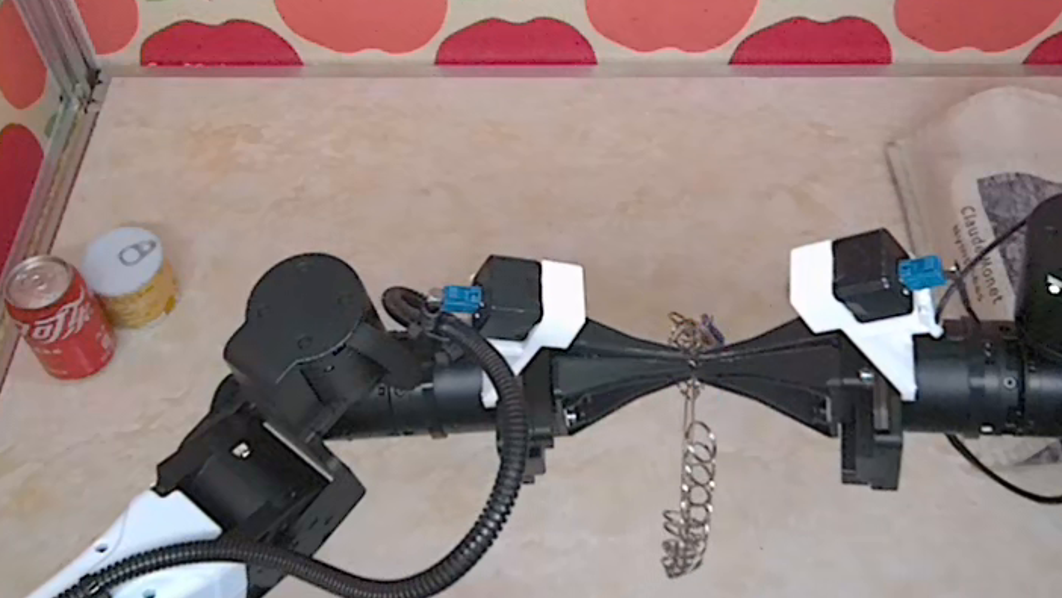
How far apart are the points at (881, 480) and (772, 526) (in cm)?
38.6
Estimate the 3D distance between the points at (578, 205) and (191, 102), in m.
0.454
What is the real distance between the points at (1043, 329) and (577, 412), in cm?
23.7
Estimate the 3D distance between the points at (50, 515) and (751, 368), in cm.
66.1
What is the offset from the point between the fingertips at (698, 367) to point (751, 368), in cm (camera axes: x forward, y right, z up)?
-2.5, 2.3, 0.4
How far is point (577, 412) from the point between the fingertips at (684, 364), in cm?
6.4
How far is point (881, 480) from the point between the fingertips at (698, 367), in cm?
10.6
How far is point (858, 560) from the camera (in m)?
0.890
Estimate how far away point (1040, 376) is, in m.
0.519
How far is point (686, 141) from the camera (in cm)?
118.4
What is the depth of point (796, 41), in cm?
124.9
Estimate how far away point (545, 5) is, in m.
1.225
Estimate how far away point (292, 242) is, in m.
1.096
